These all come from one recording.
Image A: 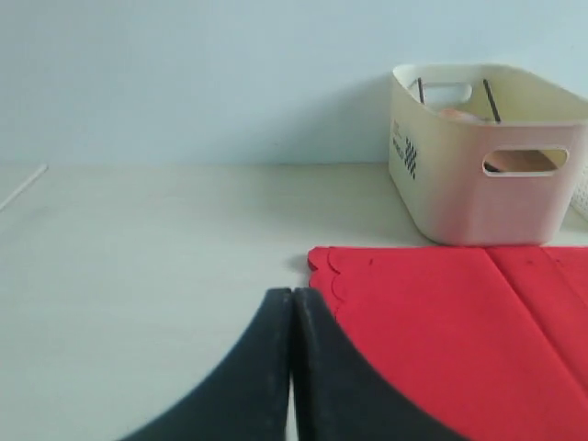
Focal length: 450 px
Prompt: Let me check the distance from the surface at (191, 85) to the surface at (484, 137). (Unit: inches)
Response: Approx. 16 inches

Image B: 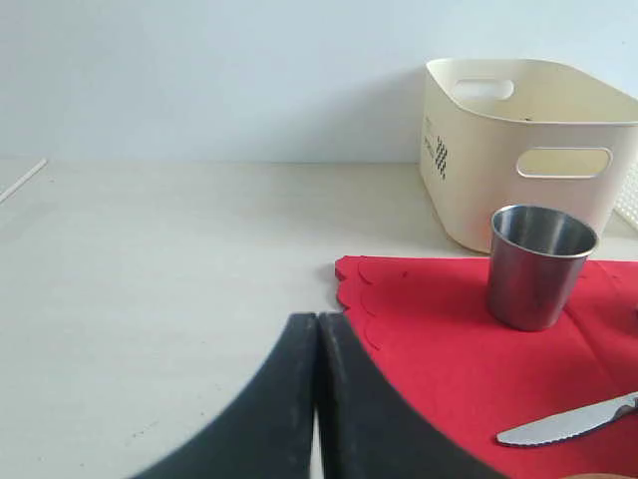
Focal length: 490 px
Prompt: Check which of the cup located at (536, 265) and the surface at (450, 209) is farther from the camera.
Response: The surface at (450, 209)

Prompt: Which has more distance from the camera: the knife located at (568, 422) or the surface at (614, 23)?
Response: The surface at (614, 23)

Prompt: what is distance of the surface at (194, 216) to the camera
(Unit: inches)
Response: Approx. 22 inches

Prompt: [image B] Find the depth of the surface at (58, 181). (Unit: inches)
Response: Approx. 25 inches

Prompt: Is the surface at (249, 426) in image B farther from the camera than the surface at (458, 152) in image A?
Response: No

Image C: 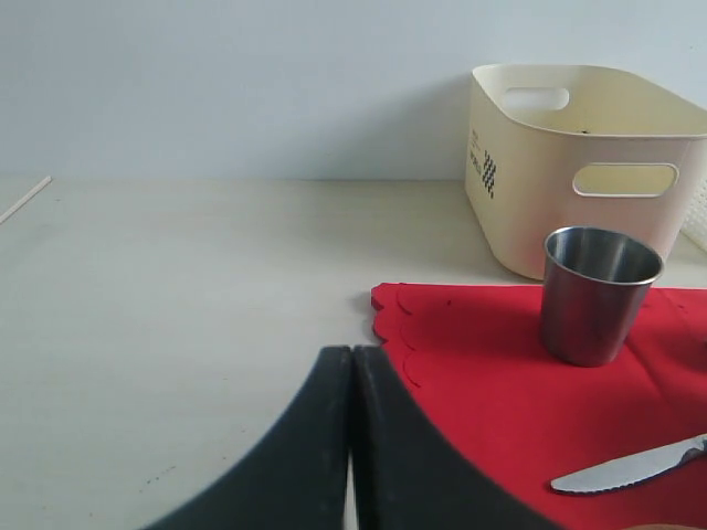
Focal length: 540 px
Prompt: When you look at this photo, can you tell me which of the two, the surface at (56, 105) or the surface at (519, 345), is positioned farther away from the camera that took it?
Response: The surface at (56, 105)

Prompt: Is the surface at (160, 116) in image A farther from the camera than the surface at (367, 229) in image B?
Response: Yes

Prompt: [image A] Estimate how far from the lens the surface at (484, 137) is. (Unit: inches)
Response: Approx. 17 inches

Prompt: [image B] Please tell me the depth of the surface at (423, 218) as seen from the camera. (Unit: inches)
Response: Approx. 22 inches

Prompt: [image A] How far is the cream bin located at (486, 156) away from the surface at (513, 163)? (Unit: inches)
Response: Approx. 3 inches

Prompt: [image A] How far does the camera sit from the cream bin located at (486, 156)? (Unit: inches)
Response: Approx. 17 inches

